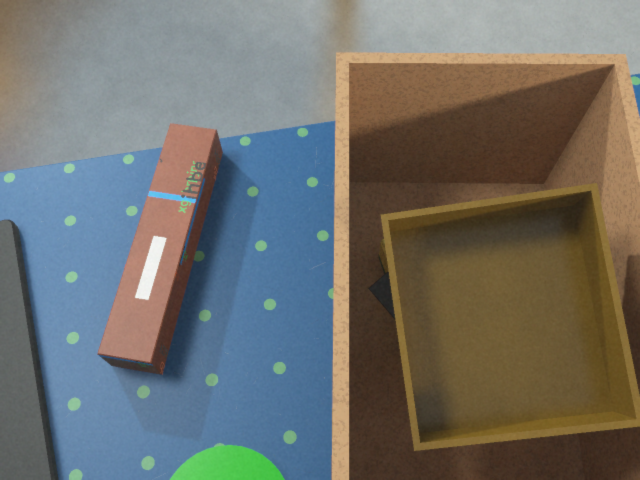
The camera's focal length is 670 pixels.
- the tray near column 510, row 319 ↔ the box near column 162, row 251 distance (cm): 28.2
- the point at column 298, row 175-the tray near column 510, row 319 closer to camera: tray near column 510, row 319
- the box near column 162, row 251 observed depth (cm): 54.6
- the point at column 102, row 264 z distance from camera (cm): 58.5
